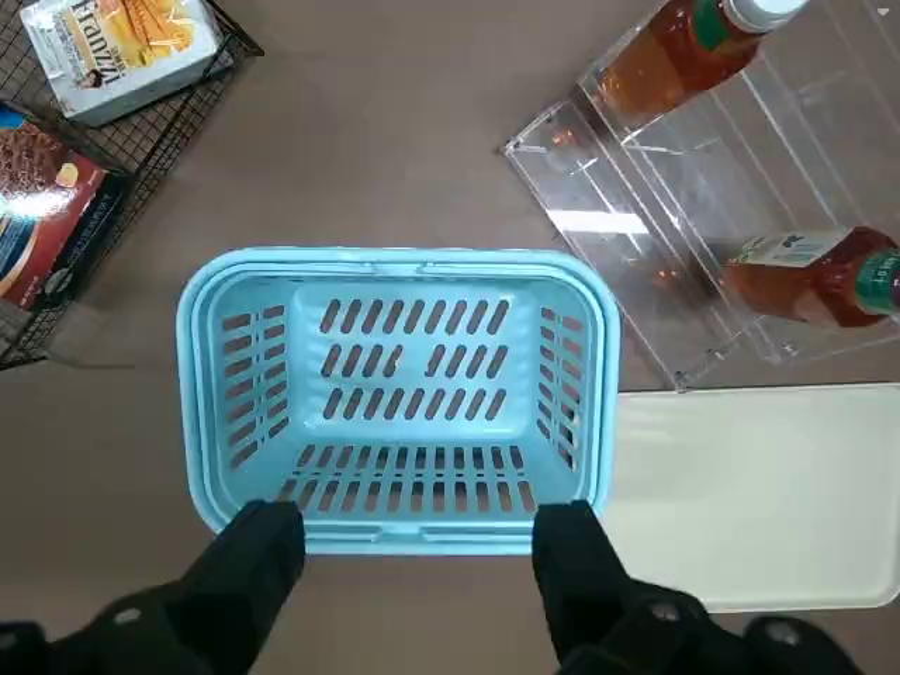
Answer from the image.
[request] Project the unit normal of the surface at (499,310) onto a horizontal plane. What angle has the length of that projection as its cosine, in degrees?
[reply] 88
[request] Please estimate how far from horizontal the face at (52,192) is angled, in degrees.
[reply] 2
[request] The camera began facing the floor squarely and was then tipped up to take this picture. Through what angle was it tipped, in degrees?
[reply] 9
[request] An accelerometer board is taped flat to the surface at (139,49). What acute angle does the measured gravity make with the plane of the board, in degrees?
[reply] 85
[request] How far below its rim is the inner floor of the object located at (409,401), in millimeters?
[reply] 179
